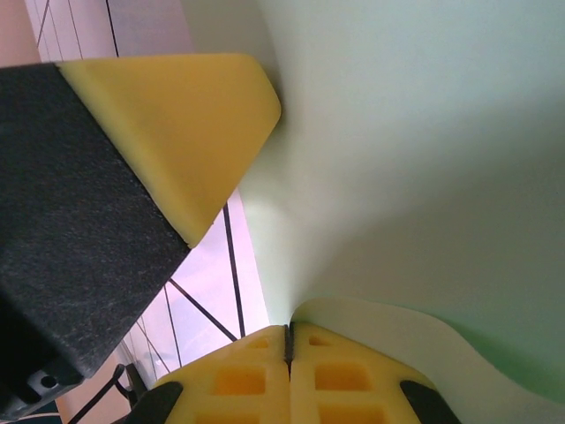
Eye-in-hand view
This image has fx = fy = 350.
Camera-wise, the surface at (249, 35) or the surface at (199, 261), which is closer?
The surface at (249, 35).
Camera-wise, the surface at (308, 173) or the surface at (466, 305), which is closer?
The surface at (466, 305).
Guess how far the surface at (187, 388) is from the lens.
Approximately 6.2 cm.
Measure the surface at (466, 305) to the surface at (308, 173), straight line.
Approximately 4.2 cm.
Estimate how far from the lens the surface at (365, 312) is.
Approximately 7.6 cm.
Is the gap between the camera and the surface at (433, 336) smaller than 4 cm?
No.
